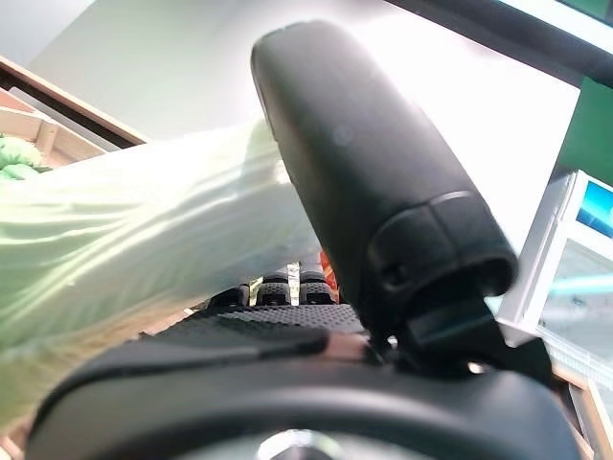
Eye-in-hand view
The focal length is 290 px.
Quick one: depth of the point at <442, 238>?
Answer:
~5.1 centimeters
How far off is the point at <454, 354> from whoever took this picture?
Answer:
~5.6 centimeters
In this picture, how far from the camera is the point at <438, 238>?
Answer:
~5.2 centimeters
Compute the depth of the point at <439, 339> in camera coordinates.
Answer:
~5.5 centimeters
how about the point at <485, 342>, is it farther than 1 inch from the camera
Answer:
Yes
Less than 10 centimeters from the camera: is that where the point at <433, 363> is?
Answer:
Yes
